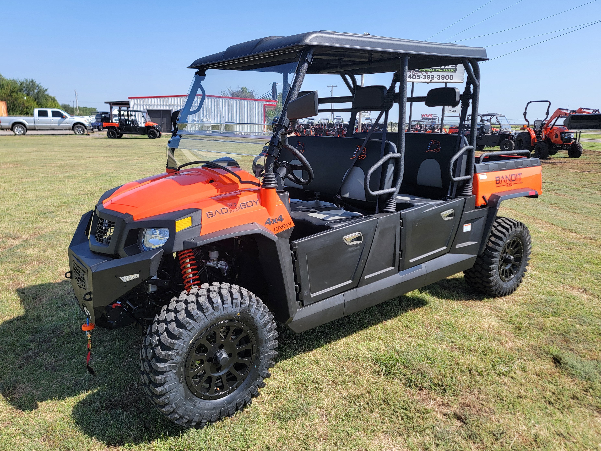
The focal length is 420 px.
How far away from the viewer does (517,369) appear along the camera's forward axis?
313 cm

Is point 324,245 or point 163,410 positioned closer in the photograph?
point 163,410

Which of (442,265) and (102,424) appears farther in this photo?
(442,265)

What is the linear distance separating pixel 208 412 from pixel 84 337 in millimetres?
1605

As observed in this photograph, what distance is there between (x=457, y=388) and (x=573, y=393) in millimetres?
769

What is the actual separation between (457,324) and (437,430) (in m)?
1.44

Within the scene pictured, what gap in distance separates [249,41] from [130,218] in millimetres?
1550

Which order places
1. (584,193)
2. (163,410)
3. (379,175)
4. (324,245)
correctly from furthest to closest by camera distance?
(584,193)
(379,175)
(324,245)
(163,410)

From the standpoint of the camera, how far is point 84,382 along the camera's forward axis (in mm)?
2919

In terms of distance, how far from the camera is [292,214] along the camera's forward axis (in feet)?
11.3

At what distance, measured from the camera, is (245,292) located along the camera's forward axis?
261cm

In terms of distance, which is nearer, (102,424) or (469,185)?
(102,424)

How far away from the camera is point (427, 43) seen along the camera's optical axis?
3.27 metres

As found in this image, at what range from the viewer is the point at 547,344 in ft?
11.4

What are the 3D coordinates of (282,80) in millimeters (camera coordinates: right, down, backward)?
(-130, -1010, -2930)

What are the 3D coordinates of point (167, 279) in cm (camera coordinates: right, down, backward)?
(-90, 37, -284)

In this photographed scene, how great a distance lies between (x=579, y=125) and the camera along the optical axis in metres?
17.5

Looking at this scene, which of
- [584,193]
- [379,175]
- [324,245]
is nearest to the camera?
[324,245]

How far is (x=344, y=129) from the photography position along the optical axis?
16.5 feet

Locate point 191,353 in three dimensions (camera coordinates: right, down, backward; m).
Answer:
(-0.62, 0.73, -2.40)

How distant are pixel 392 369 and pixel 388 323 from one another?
2.43 ft

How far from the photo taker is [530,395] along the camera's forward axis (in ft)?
9.38

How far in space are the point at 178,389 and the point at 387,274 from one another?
1774 millimetres
